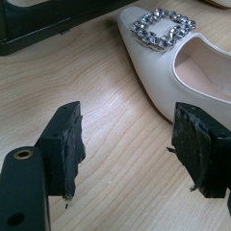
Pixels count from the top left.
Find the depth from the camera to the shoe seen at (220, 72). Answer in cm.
20.4

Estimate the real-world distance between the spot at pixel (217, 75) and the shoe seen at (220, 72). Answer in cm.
0.5

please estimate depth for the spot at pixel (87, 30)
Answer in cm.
21.0

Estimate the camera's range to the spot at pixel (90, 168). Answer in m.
0.153

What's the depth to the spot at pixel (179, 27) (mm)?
185

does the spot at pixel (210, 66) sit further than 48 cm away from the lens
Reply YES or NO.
NO

